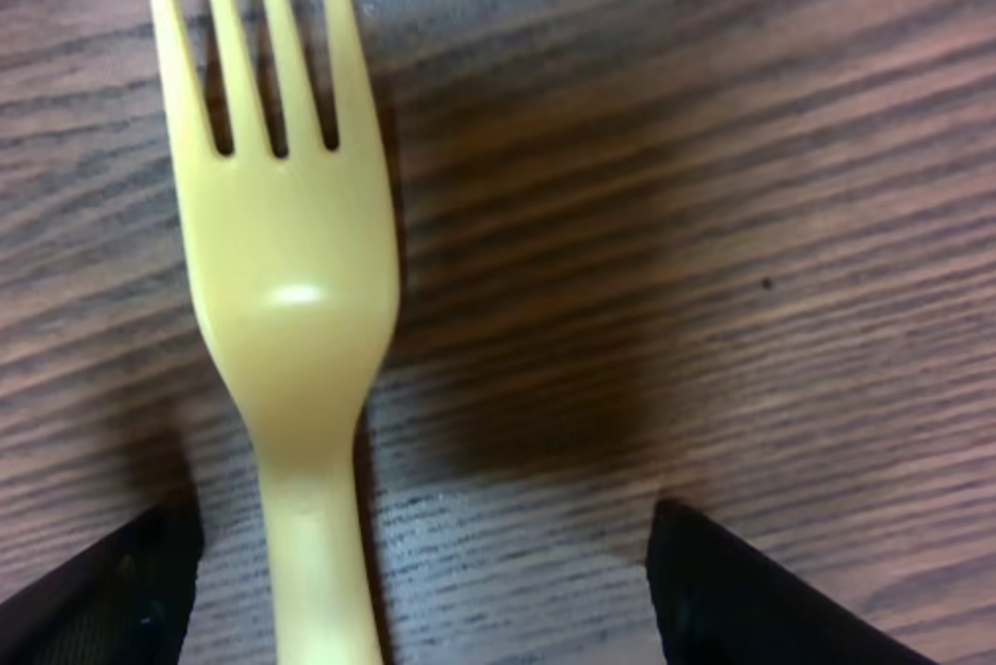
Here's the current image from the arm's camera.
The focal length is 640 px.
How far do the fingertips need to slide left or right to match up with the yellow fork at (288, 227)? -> Left by 14 mm
